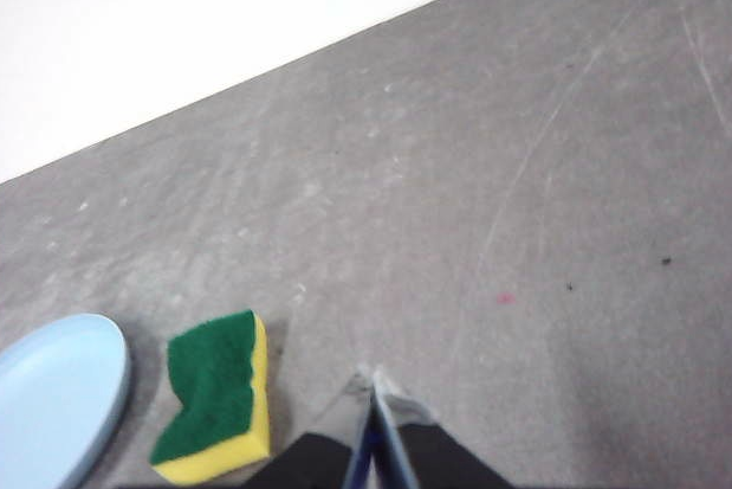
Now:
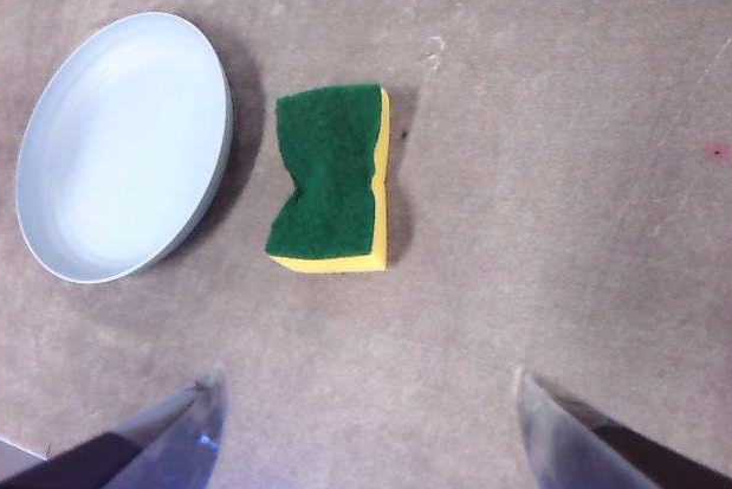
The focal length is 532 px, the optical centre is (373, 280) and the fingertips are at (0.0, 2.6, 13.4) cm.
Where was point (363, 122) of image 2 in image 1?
[241, 337]
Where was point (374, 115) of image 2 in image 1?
[249, 331]
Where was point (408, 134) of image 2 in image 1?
[283, 350]
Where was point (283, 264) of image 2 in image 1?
[169, 478]
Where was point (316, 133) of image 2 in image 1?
[200, 353]
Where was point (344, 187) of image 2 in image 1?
[224, 387]
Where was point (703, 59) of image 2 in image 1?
[477, 252]
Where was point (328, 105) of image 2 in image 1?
[210, 332]
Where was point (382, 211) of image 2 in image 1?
[262, 404]
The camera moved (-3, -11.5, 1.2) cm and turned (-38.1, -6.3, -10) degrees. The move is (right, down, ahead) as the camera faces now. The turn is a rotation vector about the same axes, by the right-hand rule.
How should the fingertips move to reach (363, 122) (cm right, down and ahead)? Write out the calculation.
Match in image 1: (241, 337)
Lens distortion: small
Corrected for the turn = (241, 337) rotated by (38.1, 6.3, 10) degrees = (311, -72)
Disparity in y = -72 − 122 = -194 px
Pixels from centre = -72 − 280 = -352 px
Depth = (focal length × move down − pixels from centre × move ahead) / disparity = (532 × (-11.5) − (-352) × 1.2) / (-194) = (-6118 − (-422.4)) / (-194) = -5695.6 / (-194) = 29.4 cm
Right of the camera = (x − centre x) × depth / focal length = (363 − 373) × 29.4 / 532 = -0.6 cm
Down from the camera = (y − centre y) × depth / focal length = (122 − 280) × 29.4 / 532 = -8.7 cm
Offset = (right, down, depth) − fingertips = (-0.6, -8.7, 29.4) − (0.0, 2.6, 13.4) = (-0.6, -11.3, 16.0) cm
Would closing now pinch that exact spot? no
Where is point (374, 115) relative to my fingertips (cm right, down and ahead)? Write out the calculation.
Match in image 1: (249, 331)
Lens distortion: small
Corrected for the turn = (249, 331) rotated by (38.1, 6.3, 10) degrees = (321, -79)
Disparity in y = -79 − 115 = -194 px
Pixels from centre = -79 − 280 = -359 px
Depth = (focal length × move down − pixels from centre × move ahead) / disparity = (532 × (-11.5) − (-359) × 1.2) / (-194) = (-6118 − (-430.8)) / (-194) = -5687.2 / (-194) = 29.3 cm
Right of the camera = (x − centre x) × depth / focal length = (374 − 373) × 29.3 / 532 = 0.1 cm
Down from the camera = (y − centre y) × depth / focal length = (115 − 280) × 29.3 / 532 = -9.1 cm
Offset = (right, down, depth) − fingertips = (0.1, -9.1, 29.3) − (0.0, 2.6, 13.4) = (0.1, -11.7, 15.9) cm
Would closing now pinch that exact spot? no
